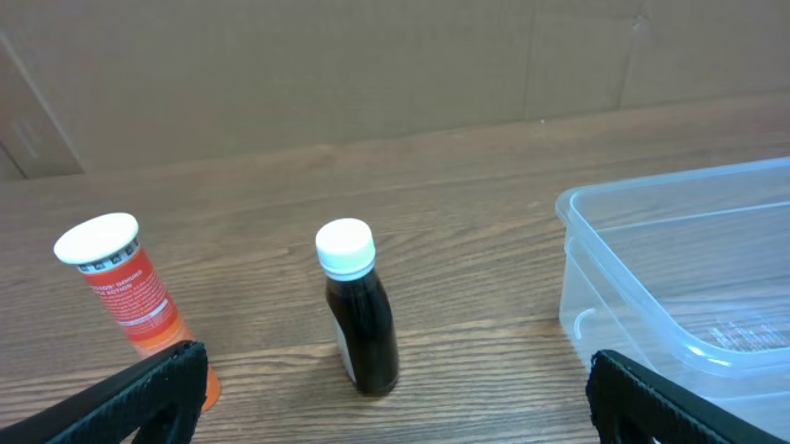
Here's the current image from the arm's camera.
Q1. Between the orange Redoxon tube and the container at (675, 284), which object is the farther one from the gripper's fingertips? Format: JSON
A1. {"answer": "container"}

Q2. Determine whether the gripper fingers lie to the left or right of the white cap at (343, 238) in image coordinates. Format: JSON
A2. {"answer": "right"}

